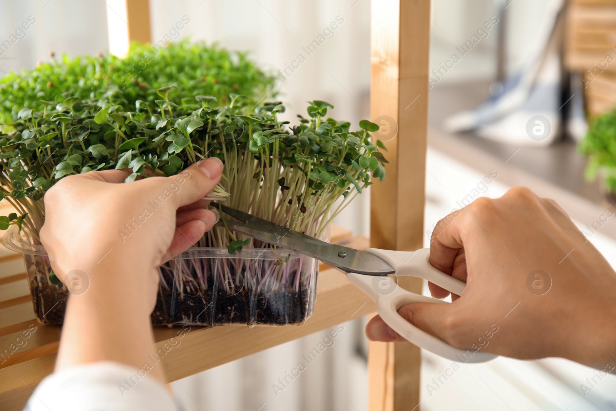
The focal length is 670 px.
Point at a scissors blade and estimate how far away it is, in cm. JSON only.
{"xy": [307, 244], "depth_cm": 40.3}
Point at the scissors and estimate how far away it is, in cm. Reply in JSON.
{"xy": [368, 275], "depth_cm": 39.3}
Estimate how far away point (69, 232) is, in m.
0.335
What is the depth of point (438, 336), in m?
0.361
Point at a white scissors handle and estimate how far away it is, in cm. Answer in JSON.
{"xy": [403, 297], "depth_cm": 38.4}
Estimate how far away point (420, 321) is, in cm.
36.8
